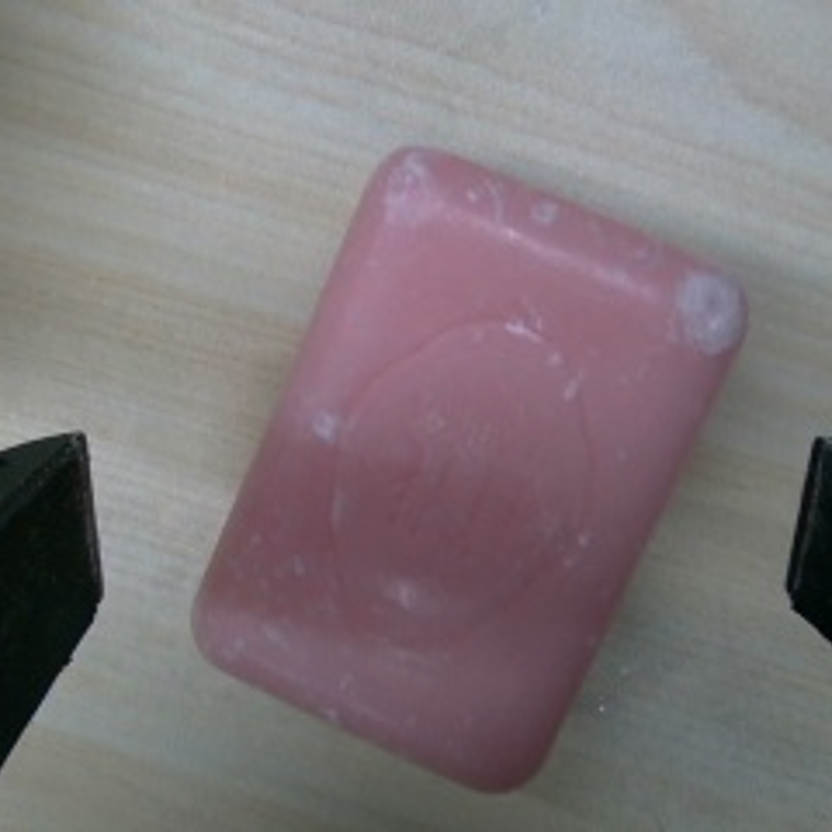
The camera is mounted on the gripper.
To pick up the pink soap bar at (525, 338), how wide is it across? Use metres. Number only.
0.050
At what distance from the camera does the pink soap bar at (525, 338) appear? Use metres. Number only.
0.095
